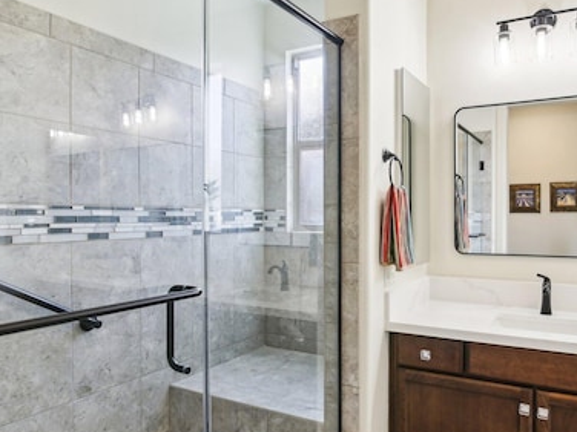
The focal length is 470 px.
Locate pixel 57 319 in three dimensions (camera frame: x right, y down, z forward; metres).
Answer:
(-0.63, 0.29, 1.38)

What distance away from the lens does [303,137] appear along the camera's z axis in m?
2.00

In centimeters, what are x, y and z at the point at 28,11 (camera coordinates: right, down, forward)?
(-89, -71, 175)

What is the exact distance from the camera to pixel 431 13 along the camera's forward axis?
2567 millimetres

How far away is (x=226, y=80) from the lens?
181cm

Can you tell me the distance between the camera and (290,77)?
1970 millimetres

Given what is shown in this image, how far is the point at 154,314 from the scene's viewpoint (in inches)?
71.8

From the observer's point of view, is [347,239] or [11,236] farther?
[347,239]

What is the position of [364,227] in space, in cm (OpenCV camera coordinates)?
(33, 5, 196)

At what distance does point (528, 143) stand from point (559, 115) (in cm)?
19

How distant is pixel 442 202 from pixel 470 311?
2.08ft

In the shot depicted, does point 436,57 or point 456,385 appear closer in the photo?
point 456,385

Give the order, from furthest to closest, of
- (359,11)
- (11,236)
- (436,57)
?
(436,57)
(359,11)
(11,236)

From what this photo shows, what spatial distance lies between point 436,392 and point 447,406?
2.7 inches

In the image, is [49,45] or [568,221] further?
[568,221]

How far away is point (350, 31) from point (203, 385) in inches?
60.4

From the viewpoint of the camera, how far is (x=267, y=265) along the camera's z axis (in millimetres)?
1917

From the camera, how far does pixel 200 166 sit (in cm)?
177

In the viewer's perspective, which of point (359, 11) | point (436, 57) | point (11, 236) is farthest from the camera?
point (436, 57)

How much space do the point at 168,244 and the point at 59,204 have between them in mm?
380

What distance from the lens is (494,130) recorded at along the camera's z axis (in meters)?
2.39

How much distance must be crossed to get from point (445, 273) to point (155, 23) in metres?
1.88

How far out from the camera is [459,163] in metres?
2.50
